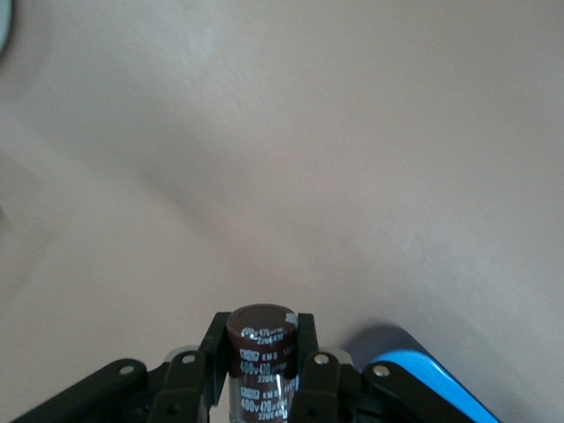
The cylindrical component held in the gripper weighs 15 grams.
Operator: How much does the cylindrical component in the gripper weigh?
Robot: It weighs 15 grams.
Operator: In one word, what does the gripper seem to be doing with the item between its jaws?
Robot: Holding
Operator: Please tell me the depth of the electrolytic capacitor at (261,352) as seen from the camera. Report lengths in cm.
Robot: roughly 12.6 centimetres
Operator: Determine whether pixel (449,91) or pixel (243,300) is closer to the camera.
Robot: pixel (449,91)
Operator: Need to know the nearer one: pixel (32,17) or pixel (278,320).
Robot: pixel (278,320)
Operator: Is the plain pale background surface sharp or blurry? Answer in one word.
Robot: Blurry
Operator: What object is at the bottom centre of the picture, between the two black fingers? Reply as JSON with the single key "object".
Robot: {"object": "capacitor"}
Operator: how far away is pixel (129,298) from the camera in this shot
Report lengths in cm.
Robot: roughly 32.5 centimetres
